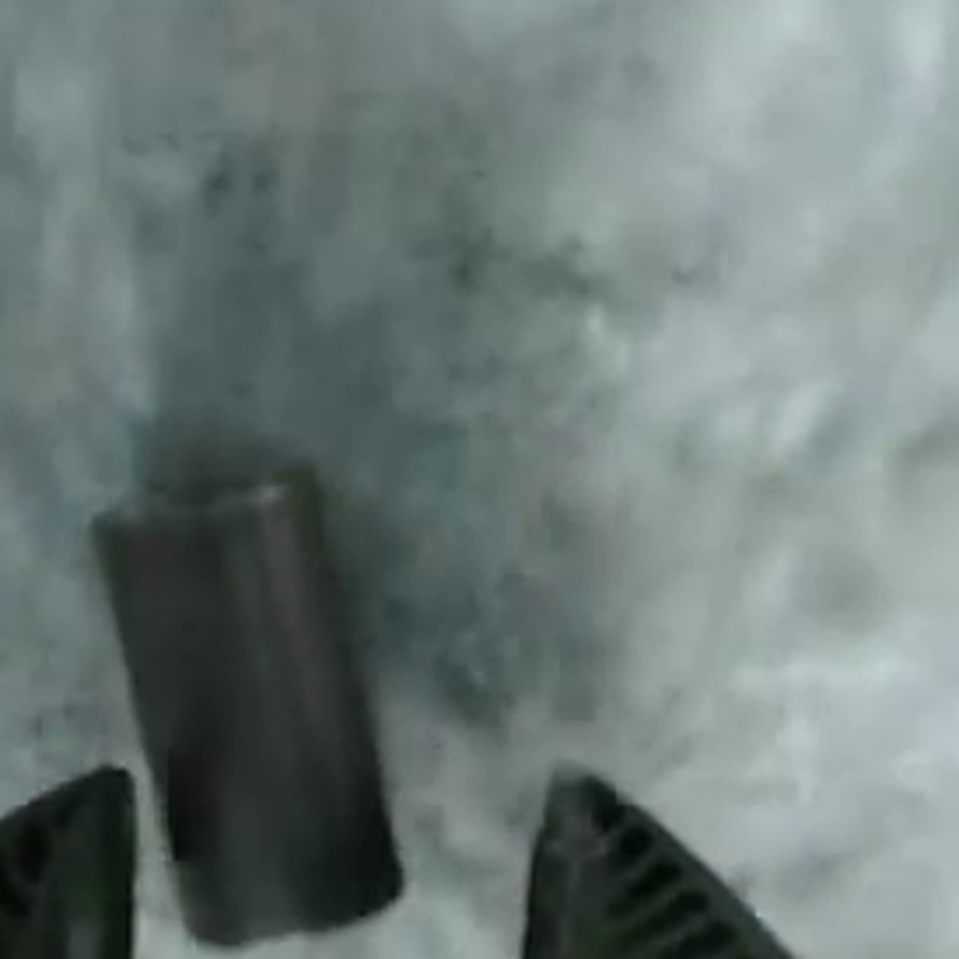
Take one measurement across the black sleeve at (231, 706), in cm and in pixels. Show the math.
Actual size ~ 1.9 cm
Opposite edges: (141, 728), (365, 674)
Size in pixels = sqrt((365 - 141)**2 + (728 - 674)**2) = 230 px
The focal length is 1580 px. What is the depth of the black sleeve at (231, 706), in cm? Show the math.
Distance = focal length * actual size / size in pixels = 1580 * 1.9 / 230 = 13.1 cm
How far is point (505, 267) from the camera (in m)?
0.136
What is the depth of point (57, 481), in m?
0.134
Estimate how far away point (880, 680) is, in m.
0.138
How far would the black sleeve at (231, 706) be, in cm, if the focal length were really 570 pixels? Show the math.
Distance = focal length * actual size / size in pixels = 570 * 1.9 / 230 = 4.7 cm
